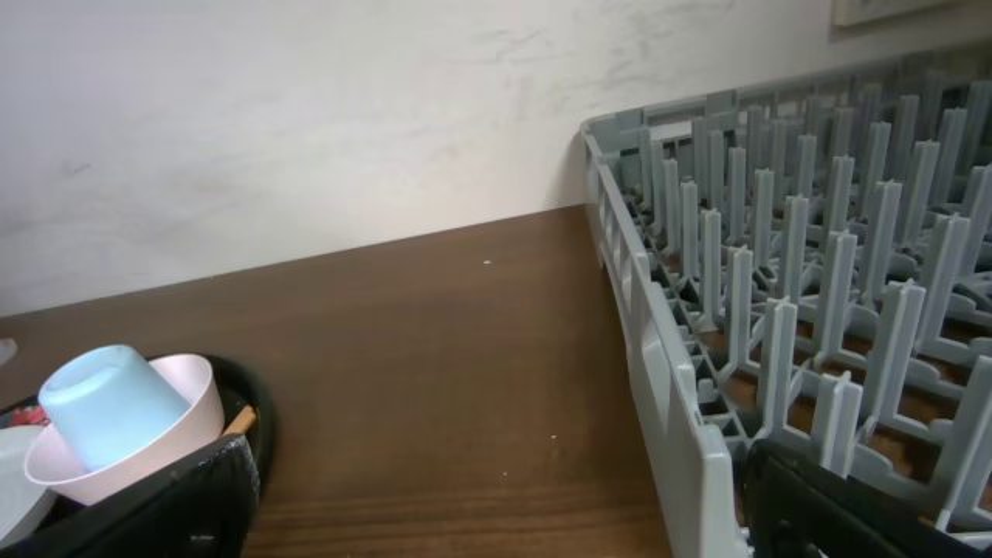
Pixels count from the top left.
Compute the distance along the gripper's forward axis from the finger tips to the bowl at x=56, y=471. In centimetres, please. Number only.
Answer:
16.9
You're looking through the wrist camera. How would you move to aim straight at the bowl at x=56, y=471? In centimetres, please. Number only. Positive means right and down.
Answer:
(-28.4, +17.9)
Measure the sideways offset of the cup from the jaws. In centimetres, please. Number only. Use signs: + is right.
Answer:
-24.8
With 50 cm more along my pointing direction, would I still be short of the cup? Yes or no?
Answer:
No
